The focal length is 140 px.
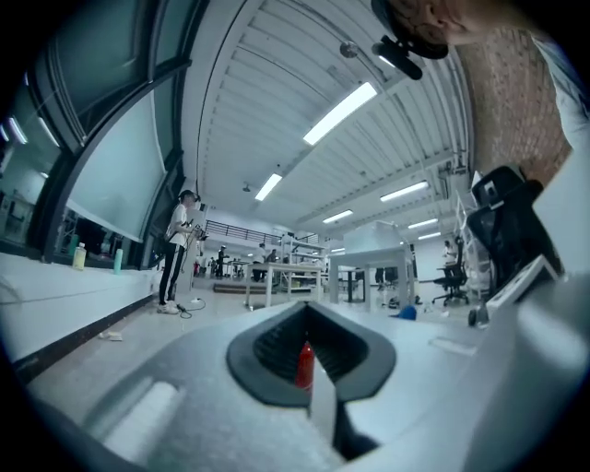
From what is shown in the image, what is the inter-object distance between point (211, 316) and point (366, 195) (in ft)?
13.792

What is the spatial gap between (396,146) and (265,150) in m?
2.476

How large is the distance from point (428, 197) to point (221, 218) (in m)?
7.565

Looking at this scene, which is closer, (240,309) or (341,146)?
(240,309)

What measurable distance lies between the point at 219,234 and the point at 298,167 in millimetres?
4365

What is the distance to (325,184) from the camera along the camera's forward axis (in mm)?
3305

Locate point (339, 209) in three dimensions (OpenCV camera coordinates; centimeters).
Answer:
(124.7, -76.4, 426.2)

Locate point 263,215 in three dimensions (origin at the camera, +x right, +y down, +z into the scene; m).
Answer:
(-1.353, -0.684, 4.970)

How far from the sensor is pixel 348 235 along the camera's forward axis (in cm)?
125.9

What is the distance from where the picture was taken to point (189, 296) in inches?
80.66

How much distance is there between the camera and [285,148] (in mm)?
2339

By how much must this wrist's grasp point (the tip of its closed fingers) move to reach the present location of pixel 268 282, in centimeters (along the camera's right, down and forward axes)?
(-40.4, 56.2, 156.5)

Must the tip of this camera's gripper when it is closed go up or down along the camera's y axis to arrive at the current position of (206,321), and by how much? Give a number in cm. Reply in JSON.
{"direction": "down", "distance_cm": 90.2}

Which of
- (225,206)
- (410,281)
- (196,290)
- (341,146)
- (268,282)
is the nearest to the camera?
(410,281)

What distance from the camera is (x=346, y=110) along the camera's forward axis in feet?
4.332

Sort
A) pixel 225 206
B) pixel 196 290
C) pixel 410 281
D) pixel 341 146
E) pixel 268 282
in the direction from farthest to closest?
pixel 225 206, pixel 196 290, pixel 341 146, pixel 268 282, pixel 410 281

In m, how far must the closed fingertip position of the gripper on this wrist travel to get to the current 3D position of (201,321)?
1.735

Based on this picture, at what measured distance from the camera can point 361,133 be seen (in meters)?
1.908

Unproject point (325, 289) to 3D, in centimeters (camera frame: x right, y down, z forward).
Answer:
(87.4, 188.0, 450.3)

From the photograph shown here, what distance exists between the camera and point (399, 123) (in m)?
1.589

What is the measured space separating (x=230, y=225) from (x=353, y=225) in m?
5.003

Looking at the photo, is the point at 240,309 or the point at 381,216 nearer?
the point at 240,309

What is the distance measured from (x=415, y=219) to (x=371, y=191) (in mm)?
3004

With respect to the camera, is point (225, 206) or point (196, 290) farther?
point (225, 206)

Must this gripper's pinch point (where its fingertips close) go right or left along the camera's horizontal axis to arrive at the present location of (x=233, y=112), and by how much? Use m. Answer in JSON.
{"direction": "left", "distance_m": 1.023}

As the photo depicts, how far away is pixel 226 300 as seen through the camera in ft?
7.788

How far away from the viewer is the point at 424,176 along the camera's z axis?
253.0 cm
